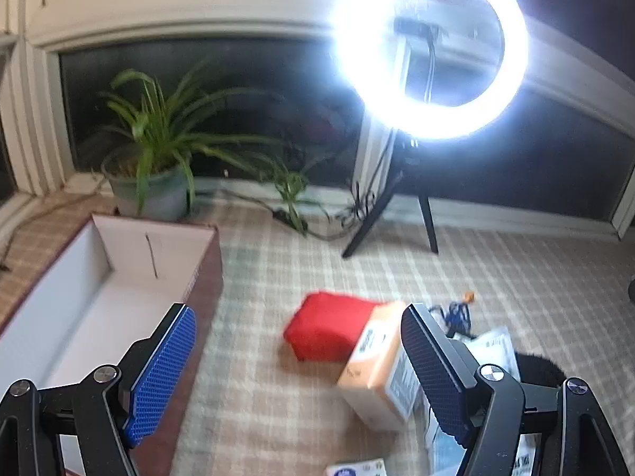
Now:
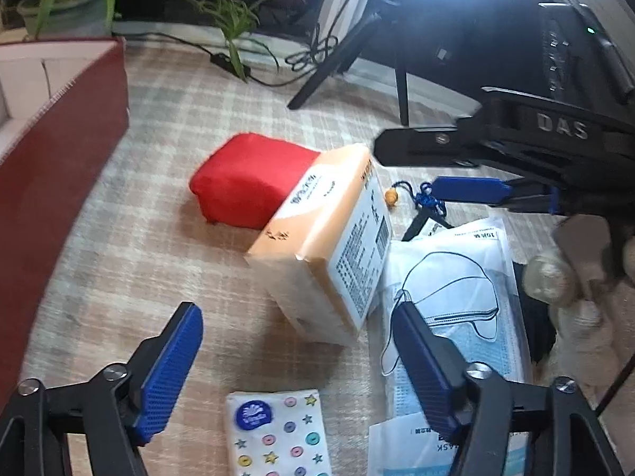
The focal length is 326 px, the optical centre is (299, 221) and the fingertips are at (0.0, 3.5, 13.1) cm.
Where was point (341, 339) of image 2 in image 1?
[396, 427]
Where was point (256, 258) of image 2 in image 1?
[343, 388]
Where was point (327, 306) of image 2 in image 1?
[385, 409]
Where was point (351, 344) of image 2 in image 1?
[402, 430]
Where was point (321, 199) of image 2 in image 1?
[378, 347]
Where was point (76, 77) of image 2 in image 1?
[198, 269]
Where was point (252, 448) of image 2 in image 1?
out of view
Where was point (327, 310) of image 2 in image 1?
[386, 411]
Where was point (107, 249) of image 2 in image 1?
[229, 383]
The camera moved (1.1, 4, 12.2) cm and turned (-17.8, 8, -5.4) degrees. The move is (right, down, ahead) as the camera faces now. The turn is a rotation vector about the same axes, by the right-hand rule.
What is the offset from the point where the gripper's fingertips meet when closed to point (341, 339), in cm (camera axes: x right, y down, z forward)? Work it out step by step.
In image 1: (396, 427)
Lens distortion: too large to triangulate
Depth ≈ 18.7 cm
Right of the camera ≈ 2.5 cm
Down from the camera ≈ 7.2 cm
From the fingertips = (right, down, depth) - fingertips = (2.5, 7.2, 18.7) - (0.0, 3.5, 13.1) = (2.5, 3.7, 5.6) cm
Between the fingers? no
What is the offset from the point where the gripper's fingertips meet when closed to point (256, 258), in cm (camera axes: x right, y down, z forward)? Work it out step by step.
In image 1: (343, 388)
Lens distortion: too large to triangulate
Depth ≈ 16.2 cm
Right of the camera = (x - centre x) * depth / focal length = (256 - 299) * 16.2 / 326 = -2.1 cm
Down from the camera = (y - centre y) * depth / focal length = (258 - 221) * 16.2 / 326 = 1.8 cm
From the fingertips = (right, down, depth) - fingertips = (-2.1, 1.8, 16.2) - (0.0, 3.5, 13.1) = (-2.1, -1.7, 3.1) cm
Between the fingers? no
